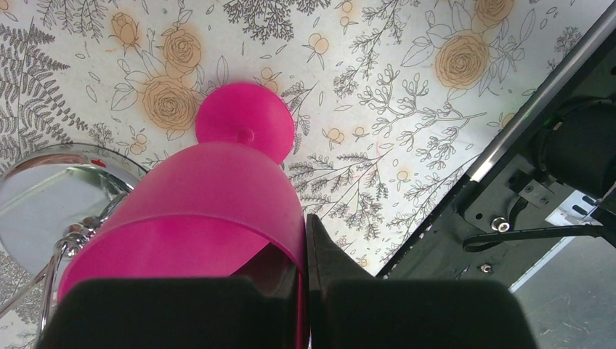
[INFO] pixel [443, 191] observed depth: 27.3 cm
[INFO] pixel [361, 70] observed depth: 22.9 cm
[INFO] pixel [397, 211] distance from lens: 27.9 cm
[INFO] camera range to pixel [548, 95]: 23.9 cm
[INFO] pixel [397, 211] distance from pixel [361, 70]: 12.7 cm
[INFO] 3D dist pixel [443, 191] to pixel [588, 32]: 15.3 cm
